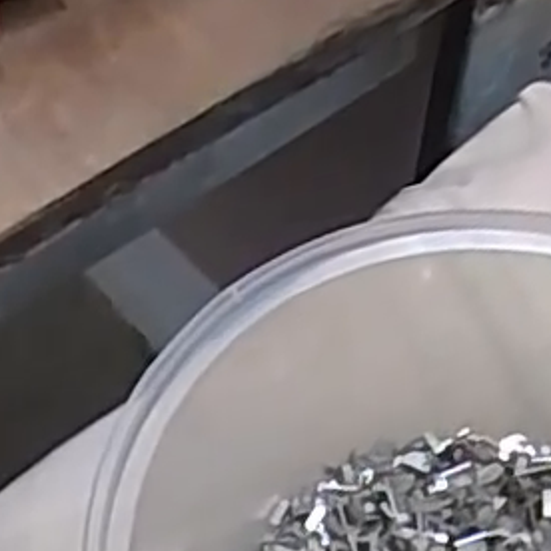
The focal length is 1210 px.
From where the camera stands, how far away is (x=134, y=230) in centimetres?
37.0

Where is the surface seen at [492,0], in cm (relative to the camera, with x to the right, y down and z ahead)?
(6.5, -8.3, 36.7)

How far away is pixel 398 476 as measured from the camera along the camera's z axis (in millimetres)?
268

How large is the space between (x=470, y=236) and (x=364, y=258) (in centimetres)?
2.1

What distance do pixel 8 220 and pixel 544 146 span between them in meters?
0.150

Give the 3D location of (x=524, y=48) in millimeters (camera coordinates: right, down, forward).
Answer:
(81, -74, 397)

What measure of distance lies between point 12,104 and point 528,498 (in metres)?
0.165

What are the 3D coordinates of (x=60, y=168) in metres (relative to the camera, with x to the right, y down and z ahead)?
(-0.054, -0.027, 0.301)

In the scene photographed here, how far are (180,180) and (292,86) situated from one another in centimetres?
4.8

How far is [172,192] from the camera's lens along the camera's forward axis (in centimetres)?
36.5

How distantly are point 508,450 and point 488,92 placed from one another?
0.166 m

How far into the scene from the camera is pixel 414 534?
0.254 meters

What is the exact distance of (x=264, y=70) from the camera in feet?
1.068

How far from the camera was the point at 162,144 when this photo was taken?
314 mm

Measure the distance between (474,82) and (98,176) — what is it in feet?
0.482

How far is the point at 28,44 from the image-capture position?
334 mm

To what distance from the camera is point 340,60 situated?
0.340m

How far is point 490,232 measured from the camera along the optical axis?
0.789ft
